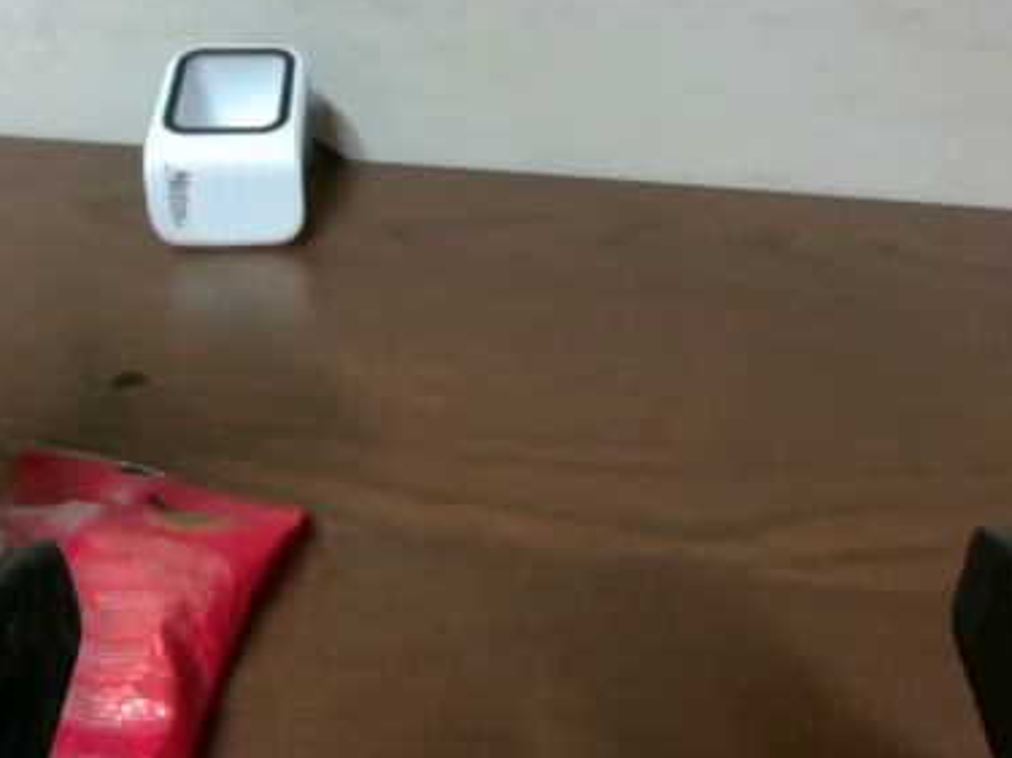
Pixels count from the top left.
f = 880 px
After turning this image 90 degrees to the right, is the white barcode scanner in the top or bottom half?
(a) bottom (b) top
(b) top

Compared with the white barcode scanner, does the red packet at x=171, y=546 have more room between it and the photo's bottom edge?
(a) no (b) yes
(a) no

Would the white barcode scanner be right of centre in a horizontally flipped copy of this image?
(a) yes (b) no
(a) yes

Moving at the same steady speed straight from the camera, which could the gripper reach first, the white barcode scanner or the red packet at x=171, y=546?
(a) the red packet (b) the white barcode scanner
(a) the red packet

If you slide a card upward over the picture from the bottom, which of the red packet at x=171, y=546 or the white barcode scanner disappears sooner?
(a) the red packet (b) the white barcode scanner
(a) the red packet

